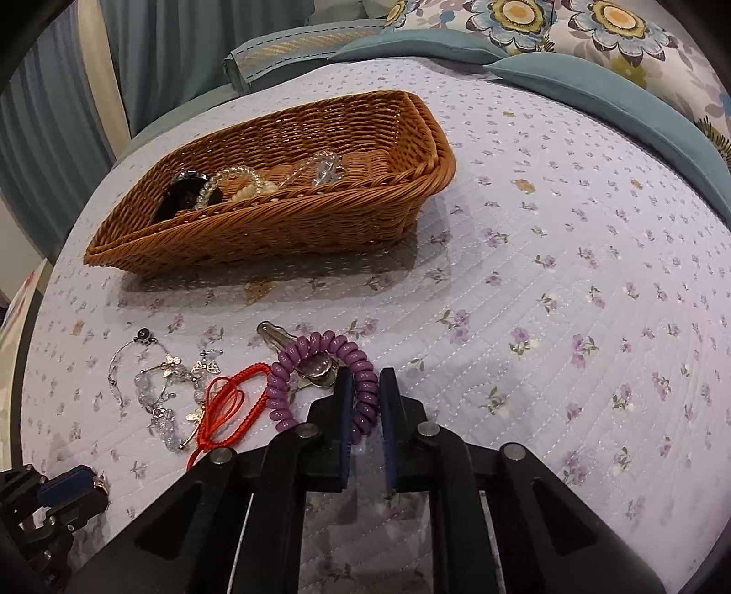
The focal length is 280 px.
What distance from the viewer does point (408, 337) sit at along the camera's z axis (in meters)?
0.13

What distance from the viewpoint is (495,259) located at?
0.15m

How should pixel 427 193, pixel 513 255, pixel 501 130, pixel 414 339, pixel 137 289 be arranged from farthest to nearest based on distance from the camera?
pixel 501 130 → pixel 137 289 → pixel 513 255 → pixel 414 339 → pixel 427 193

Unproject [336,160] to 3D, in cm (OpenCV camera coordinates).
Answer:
(-2.0, -10.1, 17.8)

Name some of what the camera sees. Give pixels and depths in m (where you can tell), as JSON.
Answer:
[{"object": "purple coil bracelet", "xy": [320, 379]}, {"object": "wicker basket", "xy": [283, 229], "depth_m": 0.140}, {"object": "beaded silver chain", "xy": [169, 389]}, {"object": "red cord", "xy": [229, 402]}]

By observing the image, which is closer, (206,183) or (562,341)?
(562,341)

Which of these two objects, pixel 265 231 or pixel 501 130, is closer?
pixel 265 231

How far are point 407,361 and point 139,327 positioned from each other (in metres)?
0.19

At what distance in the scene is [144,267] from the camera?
6.60 inches

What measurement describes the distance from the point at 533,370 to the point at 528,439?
1.30 inches

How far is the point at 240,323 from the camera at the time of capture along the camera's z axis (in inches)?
6.05

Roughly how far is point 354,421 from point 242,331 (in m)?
0.08

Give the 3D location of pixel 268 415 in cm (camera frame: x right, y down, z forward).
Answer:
(-4.4, 5.2, 11.9)

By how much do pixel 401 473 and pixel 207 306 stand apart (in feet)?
0.52

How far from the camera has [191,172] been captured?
6.85 inches

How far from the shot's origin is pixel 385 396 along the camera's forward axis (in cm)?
9.8

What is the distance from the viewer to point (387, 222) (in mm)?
136

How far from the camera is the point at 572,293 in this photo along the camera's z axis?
0.423 feet
